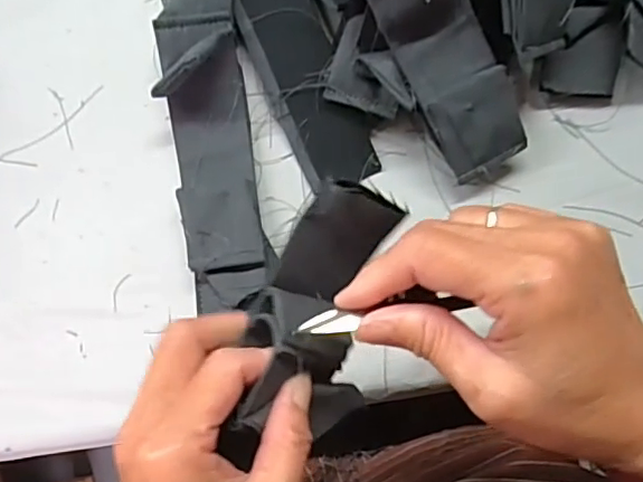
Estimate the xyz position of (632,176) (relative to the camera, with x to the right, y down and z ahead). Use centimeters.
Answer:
(18.4, -3.6, 38.2)

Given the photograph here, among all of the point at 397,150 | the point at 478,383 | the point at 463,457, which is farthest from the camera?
the point at 397,150

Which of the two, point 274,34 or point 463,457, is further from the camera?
point 274,34

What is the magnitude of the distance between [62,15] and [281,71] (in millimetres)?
157

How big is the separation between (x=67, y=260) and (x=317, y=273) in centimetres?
21.0

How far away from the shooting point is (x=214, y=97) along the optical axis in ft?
1.305

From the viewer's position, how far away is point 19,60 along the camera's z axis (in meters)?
0.430

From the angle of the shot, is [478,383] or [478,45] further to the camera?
[478,45]

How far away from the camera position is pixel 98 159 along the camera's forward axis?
41.3 cm

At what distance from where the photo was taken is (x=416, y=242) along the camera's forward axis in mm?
217

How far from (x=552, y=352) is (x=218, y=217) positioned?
0.231 m

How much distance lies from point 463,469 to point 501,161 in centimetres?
17.9

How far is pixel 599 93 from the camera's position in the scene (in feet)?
1.263

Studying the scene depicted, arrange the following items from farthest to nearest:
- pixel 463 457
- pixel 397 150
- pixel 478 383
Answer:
pixel 397 150 > pixel 463 457 > pixel 478 383

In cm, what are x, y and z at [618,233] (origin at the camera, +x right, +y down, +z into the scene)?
(17.7, -0.2, 37.9)

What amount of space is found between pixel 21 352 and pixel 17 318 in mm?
22

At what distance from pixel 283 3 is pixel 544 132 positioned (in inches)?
6.88

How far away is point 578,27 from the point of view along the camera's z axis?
38.5 cm

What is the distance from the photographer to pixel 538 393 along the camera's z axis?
8.08 inches

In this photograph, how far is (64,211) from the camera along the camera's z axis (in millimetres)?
409

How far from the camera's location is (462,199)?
1.283 feet

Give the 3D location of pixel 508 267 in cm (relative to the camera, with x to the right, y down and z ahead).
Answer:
(6.0, 1.0, 20.2)
